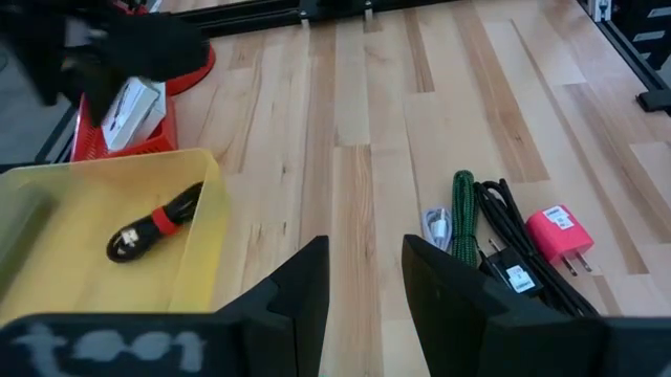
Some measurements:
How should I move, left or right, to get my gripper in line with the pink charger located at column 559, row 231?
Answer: right
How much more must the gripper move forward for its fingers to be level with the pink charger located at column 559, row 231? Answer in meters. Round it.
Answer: 0.15m
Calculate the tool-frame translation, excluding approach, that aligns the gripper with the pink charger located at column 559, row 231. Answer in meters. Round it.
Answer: 0.17m right; 0.07m down
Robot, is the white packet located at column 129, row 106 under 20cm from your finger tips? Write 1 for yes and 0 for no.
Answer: 0
